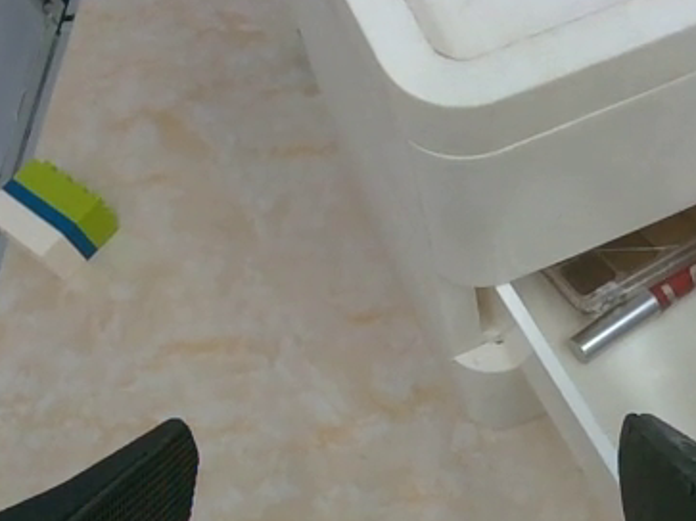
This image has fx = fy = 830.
pixel (693, 299) distance from viewpoint (centimetres) = 34.6
pixel (200, 422) distance from lens (centimetres) = 46.4
yellow-and-blue block position in the image = (54, 213)
pixel of the marbled tabletop = (309, 349)
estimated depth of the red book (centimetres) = not in frame
